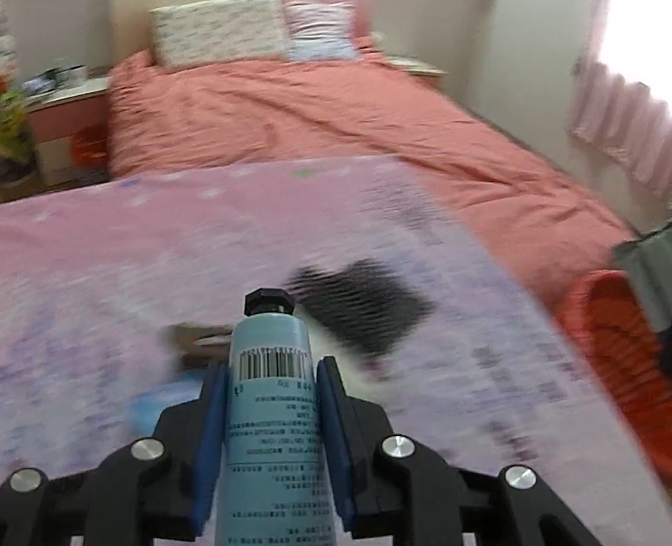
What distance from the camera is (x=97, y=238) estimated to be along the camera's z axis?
0.319 meters

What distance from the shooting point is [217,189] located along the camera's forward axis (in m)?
0.403

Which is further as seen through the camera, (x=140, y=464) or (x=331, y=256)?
(x=331, y=256)

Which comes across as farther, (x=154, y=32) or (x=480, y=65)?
(x=480, y=65)

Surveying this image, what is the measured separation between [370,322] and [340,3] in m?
2.261

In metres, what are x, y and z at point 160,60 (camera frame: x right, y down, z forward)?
(-0.767, -0.979, 1.551)

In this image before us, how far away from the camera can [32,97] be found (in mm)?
1340

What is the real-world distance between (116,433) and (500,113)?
314.7 centimetres

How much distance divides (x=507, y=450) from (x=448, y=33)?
300.4 centimetres

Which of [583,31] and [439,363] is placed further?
[583,31]

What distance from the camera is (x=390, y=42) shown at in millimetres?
2357

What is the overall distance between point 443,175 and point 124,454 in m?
1.117

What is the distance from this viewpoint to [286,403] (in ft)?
0.330

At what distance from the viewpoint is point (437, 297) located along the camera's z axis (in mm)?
326

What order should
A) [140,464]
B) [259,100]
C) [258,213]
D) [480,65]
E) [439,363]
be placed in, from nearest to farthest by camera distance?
1. [140,464]
2. [439,363]
3. [258,213]
4. [259,100]
5. [480,65]

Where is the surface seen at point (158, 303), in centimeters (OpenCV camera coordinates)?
(-12.8, 2.3, 27.6)

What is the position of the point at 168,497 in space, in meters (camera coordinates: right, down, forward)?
(-0.030, 0.042, 0.063)

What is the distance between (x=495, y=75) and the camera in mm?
2634

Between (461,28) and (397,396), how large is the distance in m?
3.071

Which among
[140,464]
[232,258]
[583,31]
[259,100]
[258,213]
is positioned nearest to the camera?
[140,464]

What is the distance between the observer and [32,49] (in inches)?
53.57

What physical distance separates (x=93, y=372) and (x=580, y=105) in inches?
108.59

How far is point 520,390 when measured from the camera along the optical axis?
0.868 ft
